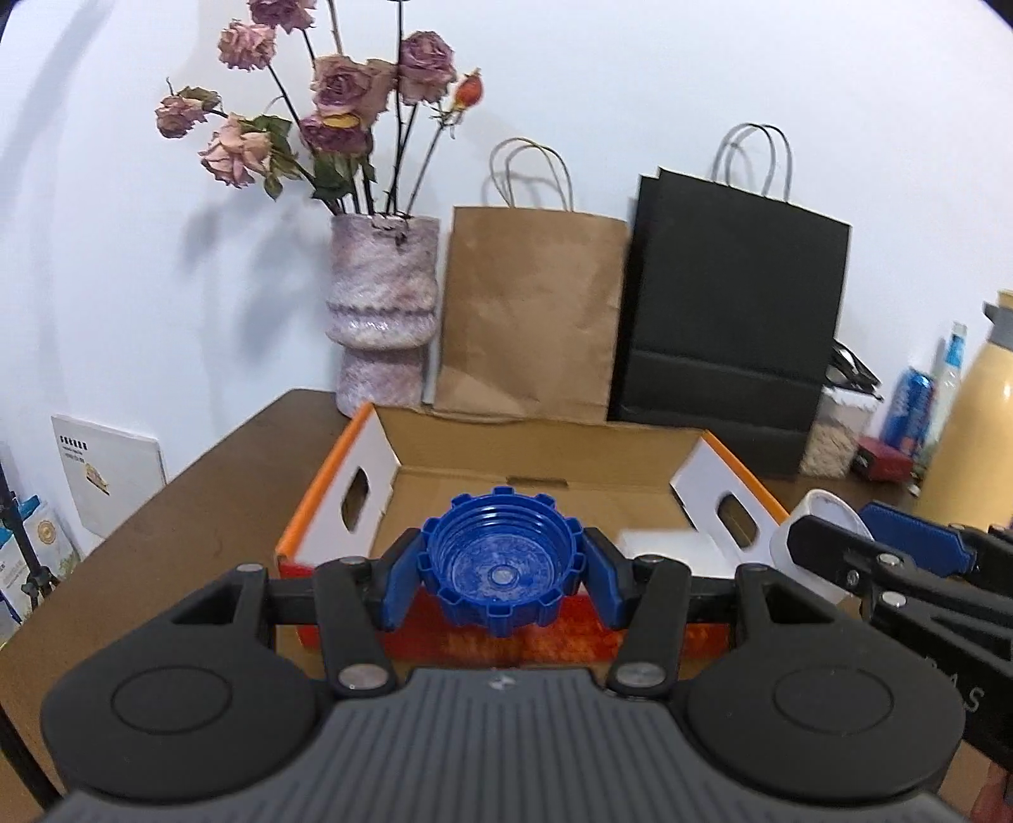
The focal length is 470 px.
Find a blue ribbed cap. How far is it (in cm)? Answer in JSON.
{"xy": [500, 560], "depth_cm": 15.0}
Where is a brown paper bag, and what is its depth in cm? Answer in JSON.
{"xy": [532, 316], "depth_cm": 52.7}
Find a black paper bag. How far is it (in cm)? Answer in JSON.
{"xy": [734, 316], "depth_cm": 46.6}
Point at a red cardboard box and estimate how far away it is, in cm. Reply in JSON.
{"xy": [392, 500], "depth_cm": 40.0}
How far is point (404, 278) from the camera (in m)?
0.479
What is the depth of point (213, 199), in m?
0.560
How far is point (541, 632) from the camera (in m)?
0.233
